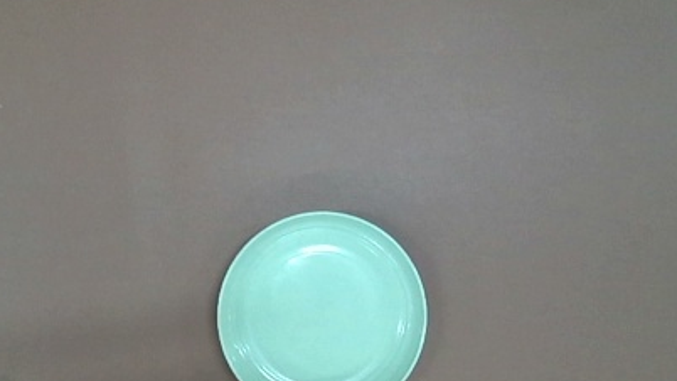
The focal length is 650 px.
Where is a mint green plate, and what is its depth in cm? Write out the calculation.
Location: (322, 297)
Edge pixels: (218, 316), (426, 316)
Size in pixels = 426 − 218 = 208 px
Actual size ≈ 20.0 cm
Distance from the camera = focal length × actual size / size in pixels = 650 × 20.0 / 208 = 62.5 cm
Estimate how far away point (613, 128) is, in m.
0.641
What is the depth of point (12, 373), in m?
0.637
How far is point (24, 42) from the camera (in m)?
0.639
